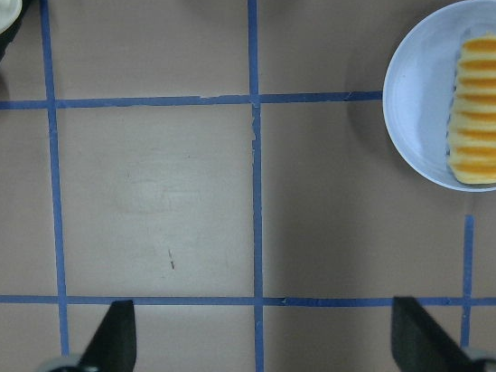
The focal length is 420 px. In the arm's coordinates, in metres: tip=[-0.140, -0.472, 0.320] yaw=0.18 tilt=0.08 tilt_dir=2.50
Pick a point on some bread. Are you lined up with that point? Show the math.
Bread: at (481, 123)
Spot straight below the gripper: (257, 190)
Offset right in the image ≈ 0.231 m
Offset up in the image ≈ 0.071 m
Image right, in the arm's axes = (cos(yaw), sin(yaw)) = (cos(0.18), sin(0.18)) = (0.984, 0.179)
Image up, in the arm's axes = (-sin(yaw), cos(yaw)) = (-0.179, 0.984)
Move = offset right × image right + offset up × image up = 0.231 × (0.984, 0.179) + 0.071 × (-0.179, 0.984) = (0.215, 0.111) m
Target = tip + move = (-0.140, -0.472) + (0.215, 0.111) = (0.075, -0.361) m
Distance to move = √(0.215² + 0.111²) = 0.242 m
Lined up (within 0.02 m)? 0.242 ≥ 0.02, so no
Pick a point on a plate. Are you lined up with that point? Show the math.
Plate: at (419, 80)
Spot straight below the gripper: (257, 190)
Offset right in the image ≈ 0.182 m
Offset up in the image ≈ 0.121 m
Image right, in the arm's axes = (cos(yaw), sin(yaw)) = (cos(0.18), sin(0.18)) = (0.984, 0.179)
Image up, in the arm's axes = (-sin(yaw), cos(yaw)) = (-0.179, 0.984)
Move = offset right × image right + offset up × image up = 0.182 × (0.984, 0.179) + 0.121 × (-0.179, 0.984) = (0.157, 0.152) m
Target = tip + move = (-0.140, -0.472) + (0.157, 0.152) = (0.017, -0.320) m
Distance to move = √(0.157² + 0.152²) = 0.219 m
Lined up (within 0.02 m)? 0.219 ≥ 0.02, so no
